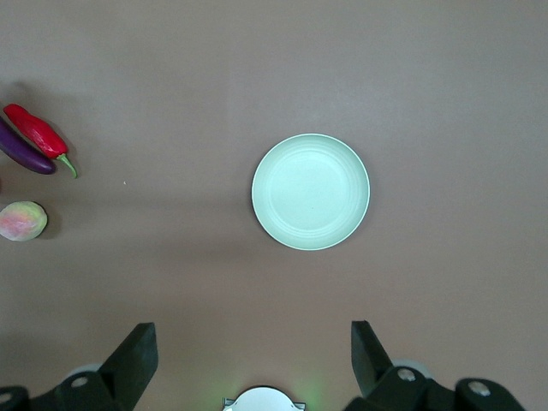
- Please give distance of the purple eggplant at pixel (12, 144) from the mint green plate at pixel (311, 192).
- Roughly 56.6 centimetres
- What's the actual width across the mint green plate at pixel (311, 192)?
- Roughly 22.6 centimetres
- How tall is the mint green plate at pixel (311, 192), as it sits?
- Roughly 1.9 centimetres
